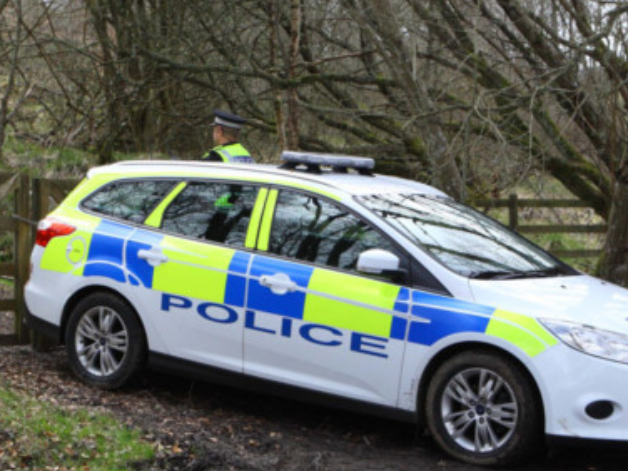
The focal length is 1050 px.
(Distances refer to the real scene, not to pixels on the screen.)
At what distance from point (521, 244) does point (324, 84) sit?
5.20 metres

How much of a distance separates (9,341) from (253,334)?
9.00ft

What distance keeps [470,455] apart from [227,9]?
8.71 metres

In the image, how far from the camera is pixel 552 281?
678cm

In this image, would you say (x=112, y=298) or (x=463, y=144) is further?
(x=463, y=144)

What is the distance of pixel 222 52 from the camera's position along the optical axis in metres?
13.1

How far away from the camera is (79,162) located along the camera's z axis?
15359 millimetres

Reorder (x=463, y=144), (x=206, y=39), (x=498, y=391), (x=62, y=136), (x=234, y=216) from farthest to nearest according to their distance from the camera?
(x=62, y=136) → (x=206, y=39) → (x=463, y=144) → (x=234, y=216) → (x=498, y=391)

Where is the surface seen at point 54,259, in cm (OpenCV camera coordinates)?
(-198, 18, 788)

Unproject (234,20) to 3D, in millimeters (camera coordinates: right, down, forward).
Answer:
(-1034, -2793, 13646)

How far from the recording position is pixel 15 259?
867cm

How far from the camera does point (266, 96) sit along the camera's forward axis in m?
13.8

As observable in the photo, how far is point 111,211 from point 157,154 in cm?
792

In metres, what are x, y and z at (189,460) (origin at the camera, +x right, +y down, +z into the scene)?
(-0.73, 1.32, 6.12)

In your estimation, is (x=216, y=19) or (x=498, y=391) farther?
(x=216, y=19)

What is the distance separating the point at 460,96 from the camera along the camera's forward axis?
13730mm

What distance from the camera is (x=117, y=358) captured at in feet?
25.0

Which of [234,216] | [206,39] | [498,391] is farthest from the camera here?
[206,39]

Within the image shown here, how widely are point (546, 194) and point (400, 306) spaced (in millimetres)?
10286

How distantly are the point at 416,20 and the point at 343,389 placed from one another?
5.71 m

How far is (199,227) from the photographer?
24.3ft

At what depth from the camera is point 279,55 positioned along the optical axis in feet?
44.2
